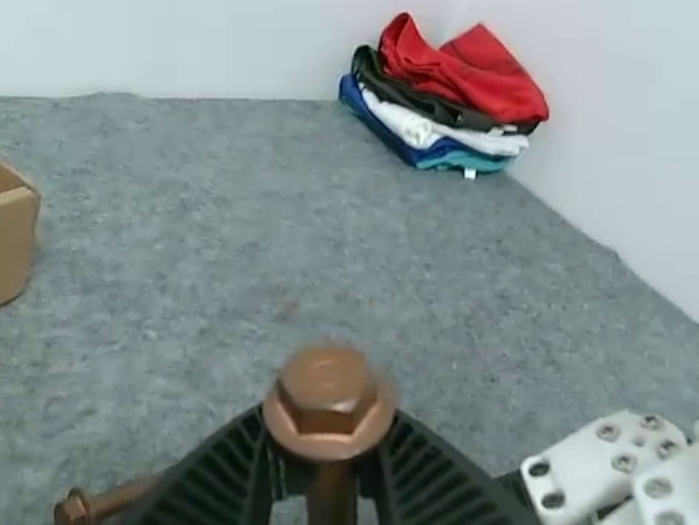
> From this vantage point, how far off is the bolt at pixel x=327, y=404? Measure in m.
0.108 m
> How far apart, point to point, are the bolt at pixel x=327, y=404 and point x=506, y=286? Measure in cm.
47.2 cm
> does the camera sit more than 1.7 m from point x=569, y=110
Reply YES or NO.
NO
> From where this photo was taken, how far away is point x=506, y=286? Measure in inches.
22.1 in
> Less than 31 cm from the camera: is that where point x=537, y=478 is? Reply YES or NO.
YES
